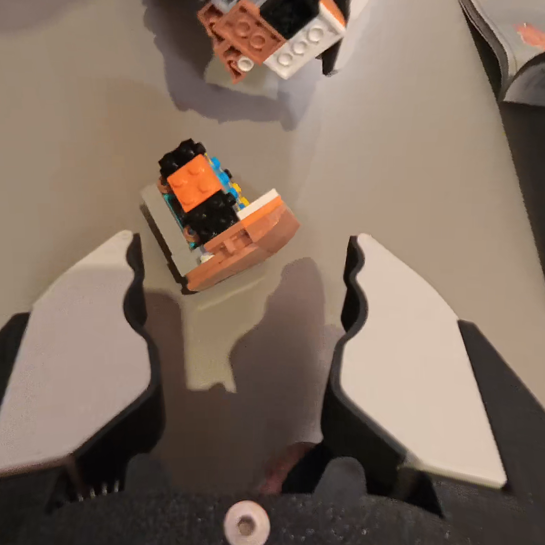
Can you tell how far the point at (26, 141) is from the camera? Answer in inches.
6.7 in
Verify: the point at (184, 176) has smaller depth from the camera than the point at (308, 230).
Yes
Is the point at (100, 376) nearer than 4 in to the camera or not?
Yes
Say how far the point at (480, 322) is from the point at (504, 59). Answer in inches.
7.1 in
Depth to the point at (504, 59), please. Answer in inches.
10.1 in
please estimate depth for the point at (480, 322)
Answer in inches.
7.9 in
